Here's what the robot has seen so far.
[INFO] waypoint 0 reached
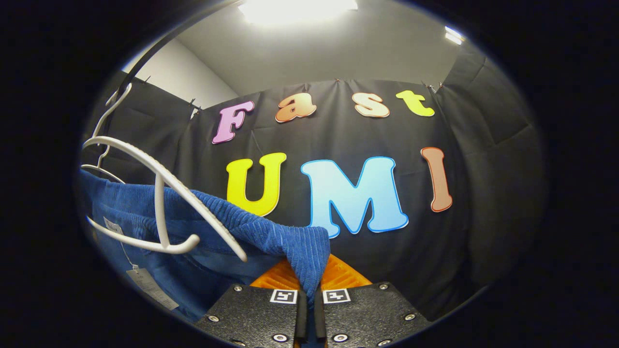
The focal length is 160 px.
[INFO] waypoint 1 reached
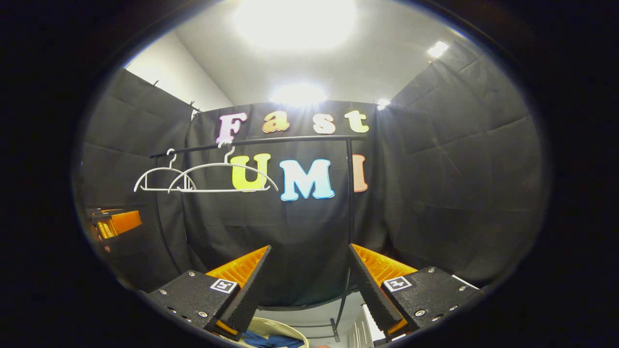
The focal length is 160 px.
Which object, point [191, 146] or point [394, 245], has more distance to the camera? Point [191, 146] is deeper.
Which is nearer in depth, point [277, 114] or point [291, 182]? Point [291, 182] sits closer.
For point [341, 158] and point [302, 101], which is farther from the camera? Farther: point [302, 101]
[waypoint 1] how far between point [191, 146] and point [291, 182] Somewhere around 977 mm.
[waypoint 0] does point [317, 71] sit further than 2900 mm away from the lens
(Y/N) N
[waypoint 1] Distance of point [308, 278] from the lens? Roughly 895 mm from the viewpoint.
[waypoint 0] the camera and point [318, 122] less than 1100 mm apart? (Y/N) Y
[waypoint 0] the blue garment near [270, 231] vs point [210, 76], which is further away That's point [210, 76].
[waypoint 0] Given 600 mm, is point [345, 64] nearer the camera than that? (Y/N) N
